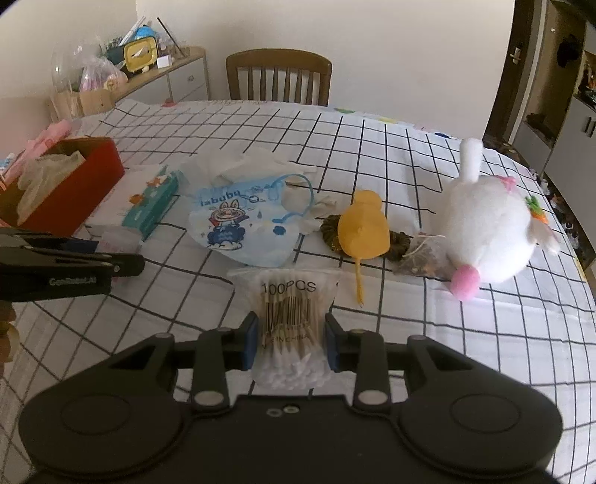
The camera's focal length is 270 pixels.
### In this picture, how far from the camera is point (183, 192)? Tell me briefly.
It's about 30.0cm away.

### Tell me which of point (376, 270) and point (451, 372) is more distant from the lens. Tell me briefly.
I'd go with point (376, 270).

### Which of point (266, 112) and point (158, 286) is at the front, depth-wise? Tell me briefly.
Point (158, 286), I think.

### What depth would a depth sensor at the camera report for point (188, 256)? Tell me briefly.
24.3cm or so.

